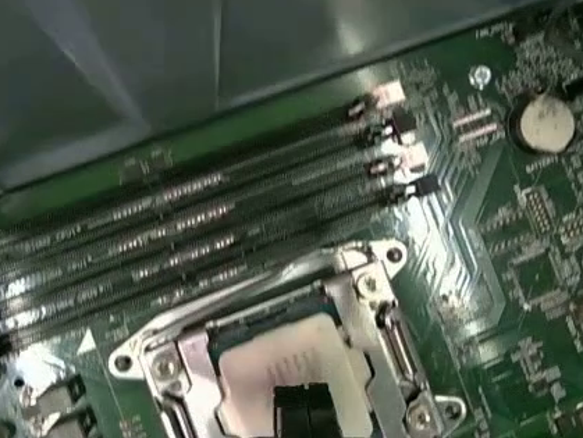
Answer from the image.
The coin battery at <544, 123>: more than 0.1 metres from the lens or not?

yes

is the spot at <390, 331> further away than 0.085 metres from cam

yes

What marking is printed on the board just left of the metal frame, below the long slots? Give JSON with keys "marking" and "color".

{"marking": "triangle", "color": "white"}

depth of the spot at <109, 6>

about 0.080 metres

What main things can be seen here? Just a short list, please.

Green circuit board, memory slots, processor in a metal socket frame, coin battery, black gripper tip, grey panel

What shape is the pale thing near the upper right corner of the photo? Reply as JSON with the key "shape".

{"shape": "round"}

